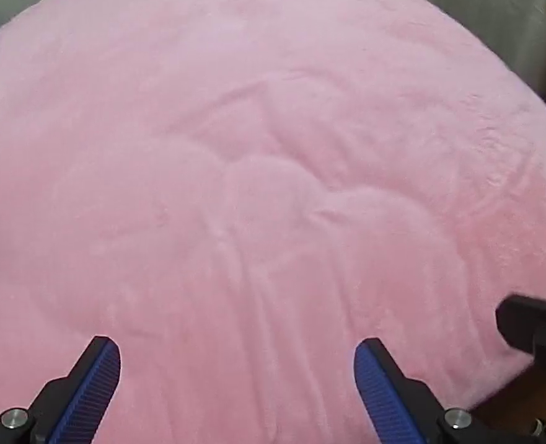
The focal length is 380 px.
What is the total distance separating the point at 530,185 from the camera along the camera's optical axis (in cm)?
48.8

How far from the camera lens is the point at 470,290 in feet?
1.488

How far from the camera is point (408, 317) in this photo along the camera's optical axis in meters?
0.458

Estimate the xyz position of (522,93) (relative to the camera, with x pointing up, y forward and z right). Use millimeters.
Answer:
(248, 578, 478)

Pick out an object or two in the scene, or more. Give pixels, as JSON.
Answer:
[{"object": "pink bed", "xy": [248, 154]}]

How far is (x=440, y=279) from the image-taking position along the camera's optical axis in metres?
0.470

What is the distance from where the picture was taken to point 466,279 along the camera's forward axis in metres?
0.462

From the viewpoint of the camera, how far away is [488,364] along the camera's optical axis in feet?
1.352

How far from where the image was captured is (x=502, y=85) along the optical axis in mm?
591

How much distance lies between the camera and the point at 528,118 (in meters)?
0.548

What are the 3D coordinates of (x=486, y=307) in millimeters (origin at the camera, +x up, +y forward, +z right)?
(-108, 437, 286)
